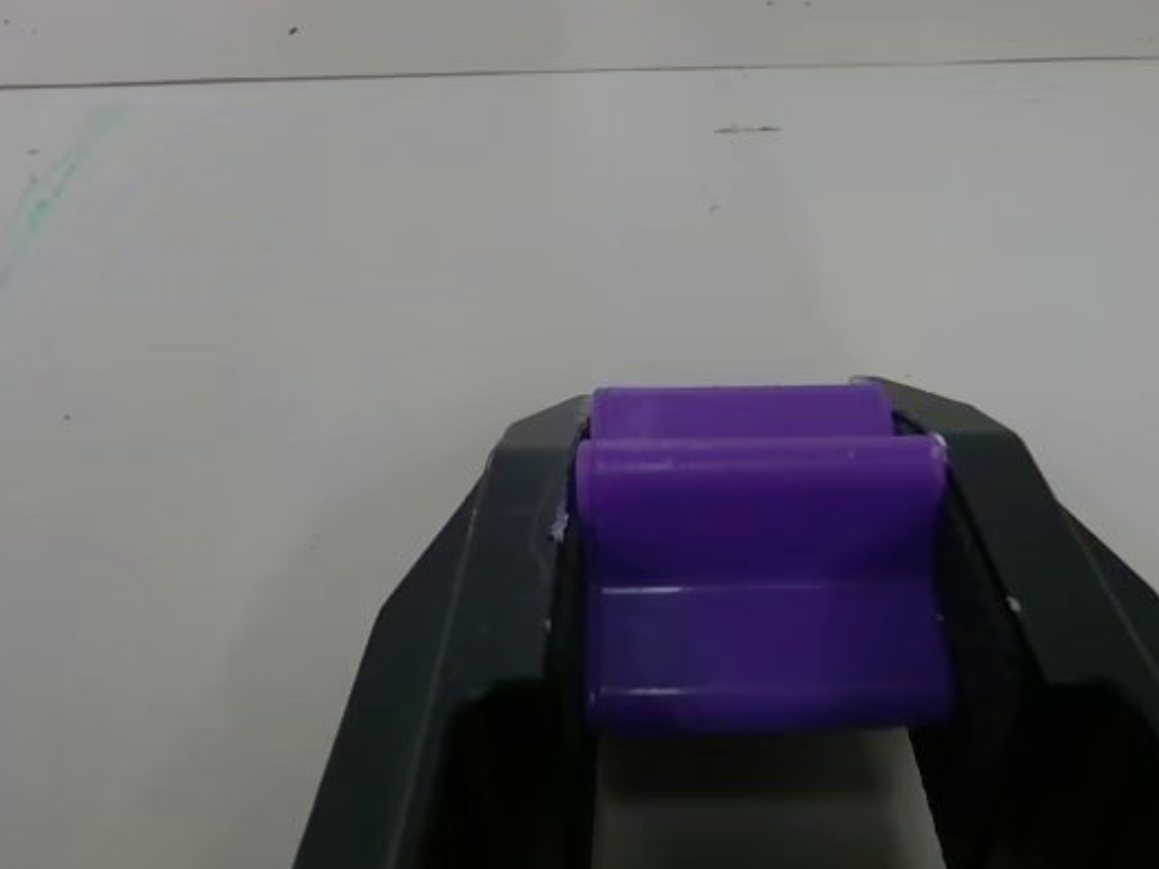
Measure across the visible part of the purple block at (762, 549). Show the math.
Real size ≈ 3.1 cm
Edge pixels: (758, 390), (768, 729)
Size in the image = √((768 − 758)² + (729 − 390)²) = 339 px
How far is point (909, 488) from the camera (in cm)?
7.1
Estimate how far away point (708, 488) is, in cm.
7.1
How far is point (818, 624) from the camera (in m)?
0.07
